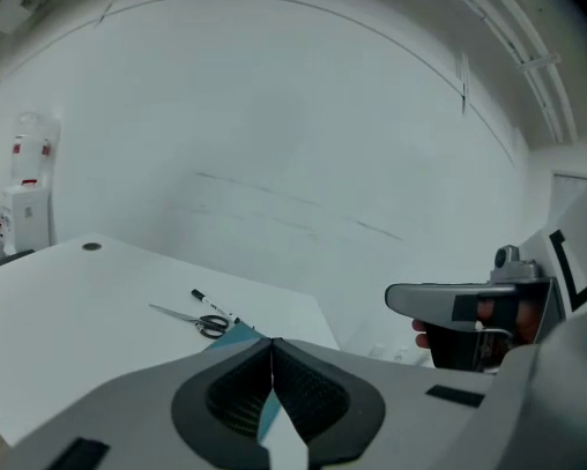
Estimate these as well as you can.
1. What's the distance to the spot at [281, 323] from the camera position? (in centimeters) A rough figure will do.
40
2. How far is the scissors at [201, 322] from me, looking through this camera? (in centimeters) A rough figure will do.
29
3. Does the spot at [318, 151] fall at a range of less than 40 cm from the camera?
nope
